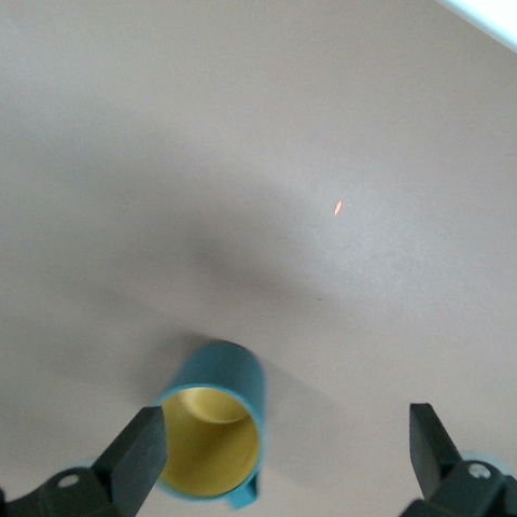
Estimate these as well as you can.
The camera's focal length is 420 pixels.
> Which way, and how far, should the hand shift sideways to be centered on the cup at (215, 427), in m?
0.072 to the left
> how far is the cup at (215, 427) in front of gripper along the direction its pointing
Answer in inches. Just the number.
7.0
